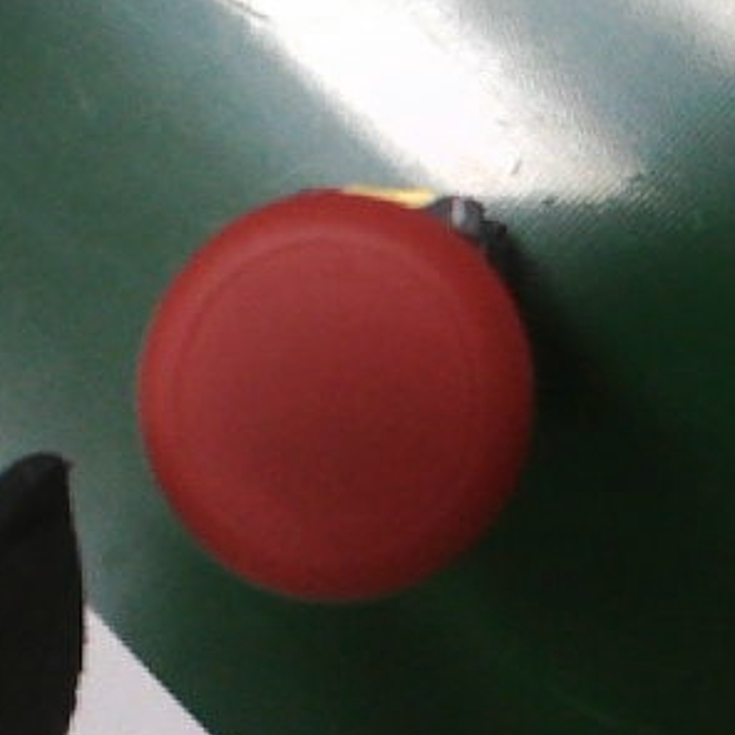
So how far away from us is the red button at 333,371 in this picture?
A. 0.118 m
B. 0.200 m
A
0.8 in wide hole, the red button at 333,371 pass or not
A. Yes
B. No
B
